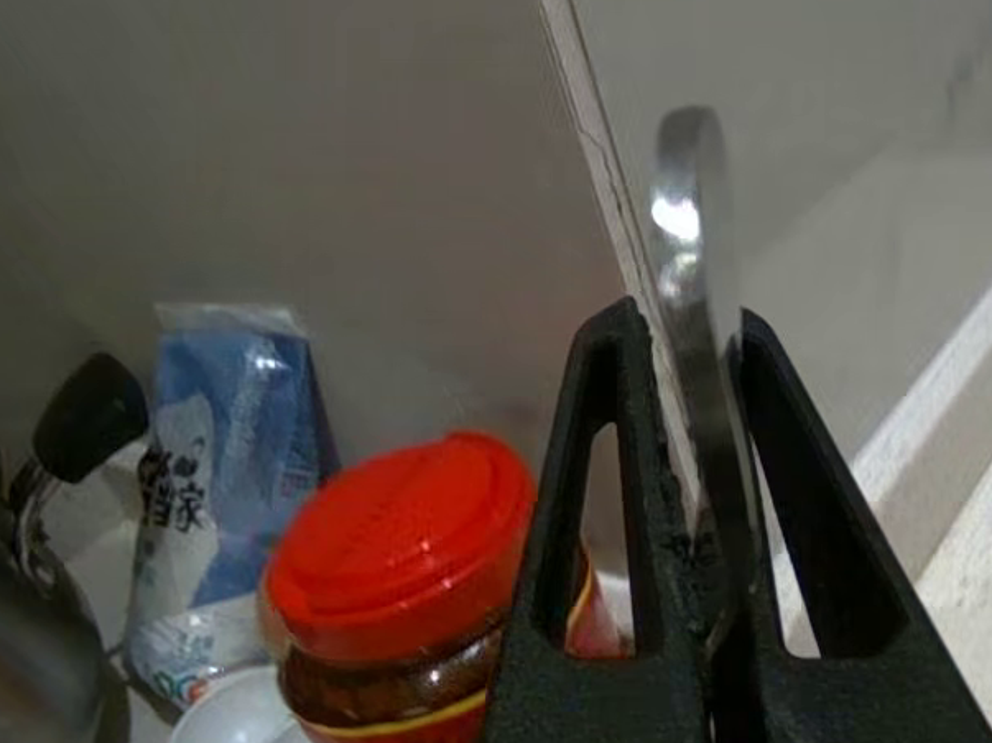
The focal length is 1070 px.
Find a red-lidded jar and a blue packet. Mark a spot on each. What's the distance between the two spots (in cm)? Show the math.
Red-lidded jar: pixel (394, 587), depth ~ 25.1 cm
Blue packet: pixel (229, 456), depth ~ 41.1 cm
Gap across the image ~ 9.4 cm
Depth gap = 41.1 - 25.1 = 16.0 cm
Total distance = sqrt(gap across the image**2 + depth gap**2) = sqrt(9.4**2 + 16.0**2) = 18.6 cm
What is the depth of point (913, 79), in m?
0.375
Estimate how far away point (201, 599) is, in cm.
40.8
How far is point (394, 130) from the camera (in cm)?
29.5
